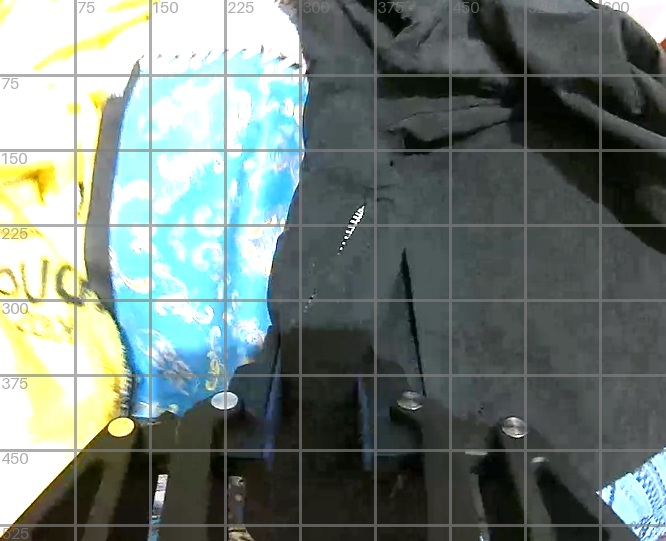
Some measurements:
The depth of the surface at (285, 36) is 17.4 centimeters.
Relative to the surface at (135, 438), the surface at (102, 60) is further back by 7.6 centimeters.
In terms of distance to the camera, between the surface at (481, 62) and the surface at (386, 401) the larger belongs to the surface at (481, 62).
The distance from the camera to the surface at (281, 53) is 16.8 centimeters.
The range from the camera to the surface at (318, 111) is 16.9 centimeters.
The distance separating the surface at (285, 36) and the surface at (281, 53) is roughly 2.0 centimeters.
